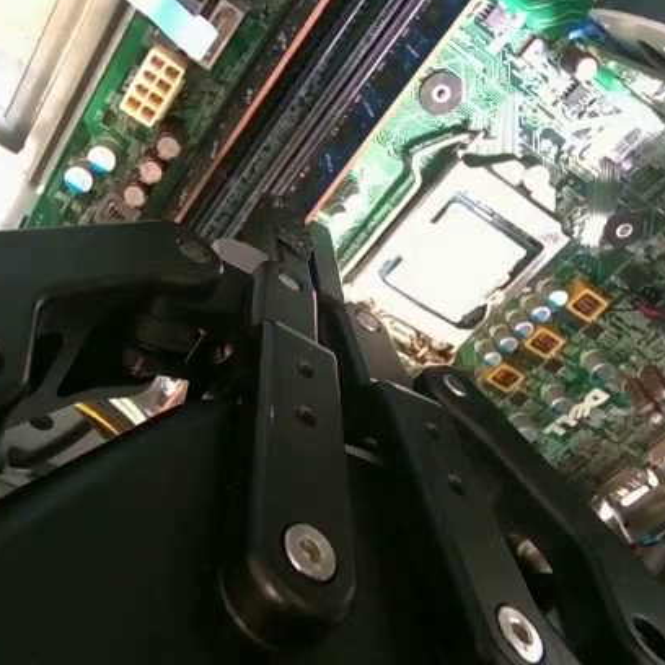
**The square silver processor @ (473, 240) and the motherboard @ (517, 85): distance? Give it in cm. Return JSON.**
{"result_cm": 4.6}

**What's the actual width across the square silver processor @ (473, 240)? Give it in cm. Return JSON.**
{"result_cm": 5.5}

